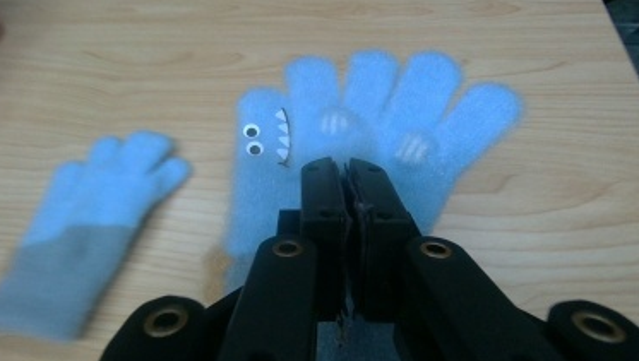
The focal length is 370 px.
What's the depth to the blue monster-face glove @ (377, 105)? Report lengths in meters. About 0.231 meters
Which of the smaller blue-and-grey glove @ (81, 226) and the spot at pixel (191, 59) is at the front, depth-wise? The smaller blue-and-grey glove @ (81, 226)
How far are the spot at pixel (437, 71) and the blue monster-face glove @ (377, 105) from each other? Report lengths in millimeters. About 55 millimeters
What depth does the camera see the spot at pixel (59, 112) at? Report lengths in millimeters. About 265 millimeters
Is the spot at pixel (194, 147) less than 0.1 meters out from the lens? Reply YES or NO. NO
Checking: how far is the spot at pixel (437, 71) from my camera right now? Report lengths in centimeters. About 25.2 centimeters
